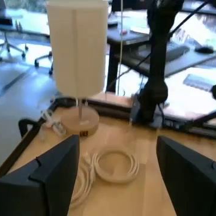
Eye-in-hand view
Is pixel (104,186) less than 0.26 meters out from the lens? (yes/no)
No.
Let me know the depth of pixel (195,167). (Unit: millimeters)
Close to 70 millimeters.
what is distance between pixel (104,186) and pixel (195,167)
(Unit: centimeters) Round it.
approx 51 centimeters
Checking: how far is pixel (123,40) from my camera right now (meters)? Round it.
Looks like 1.17 meters.
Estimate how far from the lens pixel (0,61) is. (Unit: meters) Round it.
It's about 3.13 meters away.
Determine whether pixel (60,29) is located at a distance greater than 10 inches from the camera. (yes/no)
Yes.
